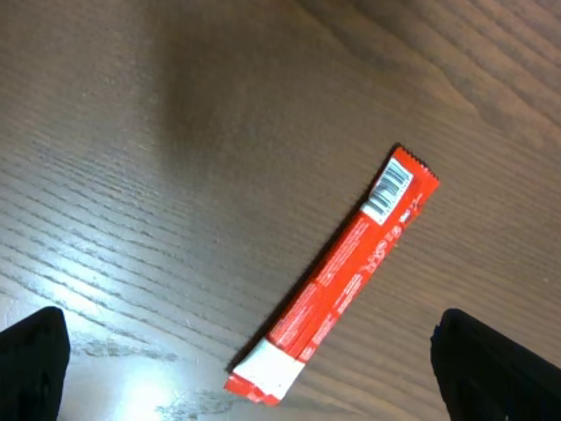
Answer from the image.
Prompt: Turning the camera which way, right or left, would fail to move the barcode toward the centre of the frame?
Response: left

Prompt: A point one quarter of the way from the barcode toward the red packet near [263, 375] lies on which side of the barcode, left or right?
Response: left

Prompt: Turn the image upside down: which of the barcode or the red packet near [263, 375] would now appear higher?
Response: the red packet

